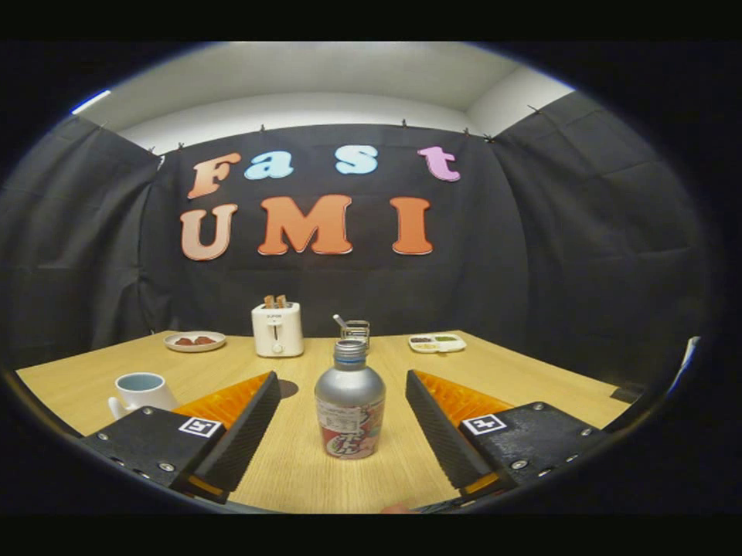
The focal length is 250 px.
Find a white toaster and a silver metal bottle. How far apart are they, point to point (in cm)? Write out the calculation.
White toaster: at (276, 329), depth ≈ 63.2 cm
Silver metal bottle: at (350, 409), depth ≈ 20.1 cm
Difference across the image ≈ 17.0 cm
Depth difference = 63.2 − 20.1 = 43.1 cm
Total distance = √(difference across the image² + depth difference²) = √(17.0² + 43.1²) = 46.3 cm
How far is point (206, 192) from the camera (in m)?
0.92
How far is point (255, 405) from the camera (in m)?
0.10
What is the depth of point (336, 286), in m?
0.90
